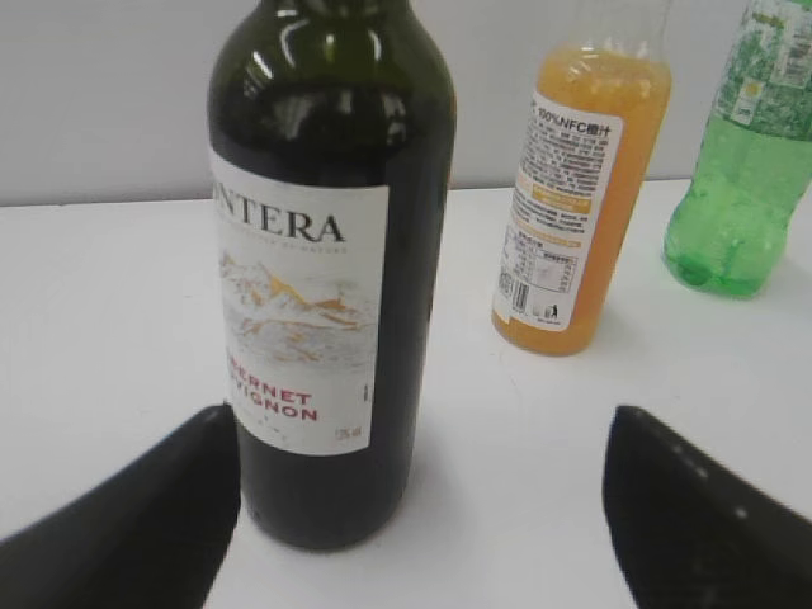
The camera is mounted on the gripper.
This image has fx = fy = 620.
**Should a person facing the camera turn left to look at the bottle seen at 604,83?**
Yes.

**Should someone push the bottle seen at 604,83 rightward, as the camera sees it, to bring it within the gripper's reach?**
No.

